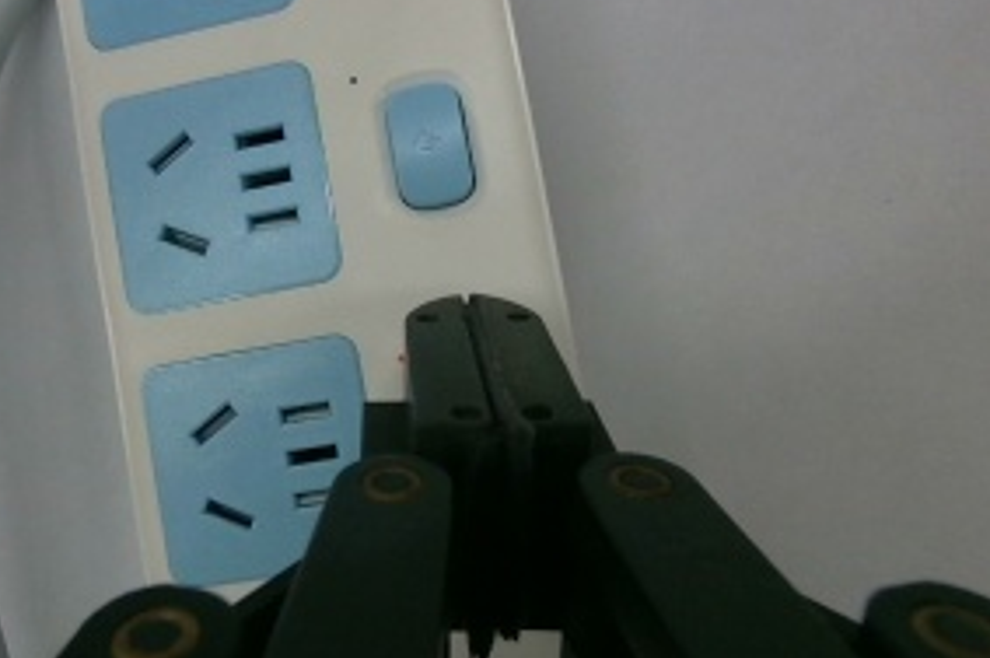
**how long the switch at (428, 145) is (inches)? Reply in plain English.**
Roughly 0.7 in at its longest.

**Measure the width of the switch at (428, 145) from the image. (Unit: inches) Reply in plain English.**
Around 0.4 in across.

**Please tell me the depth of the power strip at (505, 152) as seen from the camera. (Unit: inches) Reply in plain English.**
I'd say 4.4 in.

